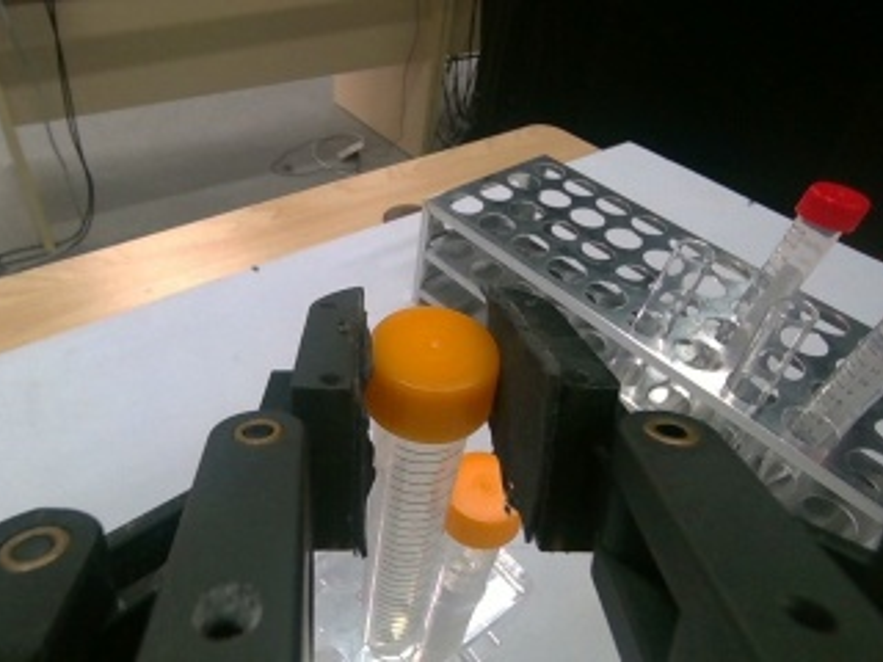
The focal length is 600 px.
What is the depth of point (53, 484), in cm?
27.0
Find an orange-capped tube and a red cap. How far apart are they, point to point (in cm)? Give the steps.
Orange-capped tube: at (434, 351), depth: about 10.0 cm
Red cap: at (834, 205), depth: about 22.6 cm
Difference across the image: about 17.5 cm
Depth difference = 22.6 - 10.0 = 12.6 cm
Total distance = sqrt(difference across the image^2 + depth difference^2) = sqrt(17.5^2 + 12.6^2) = 21.6 cm
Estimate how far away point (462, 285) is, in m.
0.344
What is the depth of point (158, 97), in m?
1.420
